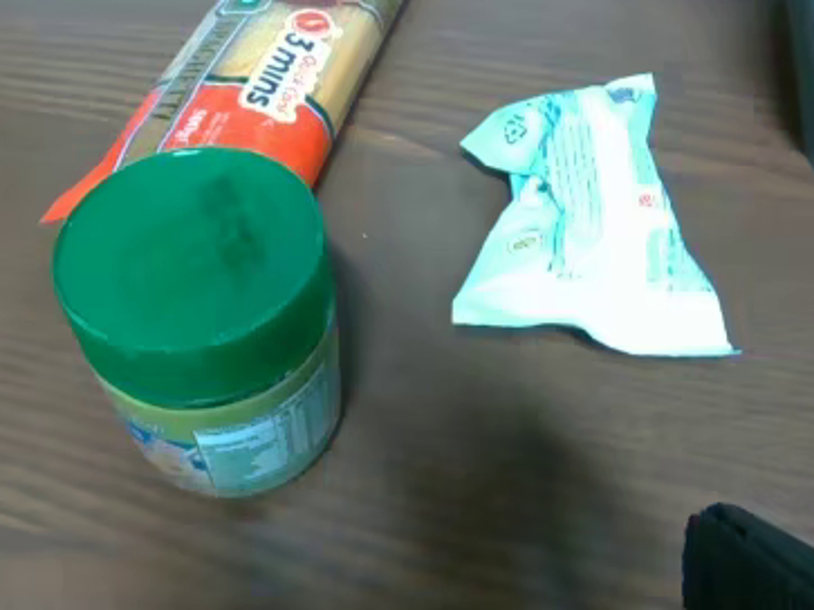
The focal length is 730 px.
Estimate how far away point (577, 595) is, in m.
0.196
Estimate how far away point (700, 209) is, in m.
0.281
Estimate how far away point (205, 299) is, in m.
0.162
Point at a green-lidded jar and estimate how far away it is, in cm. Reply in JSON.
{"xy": [191, 252], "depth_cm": 17.1}
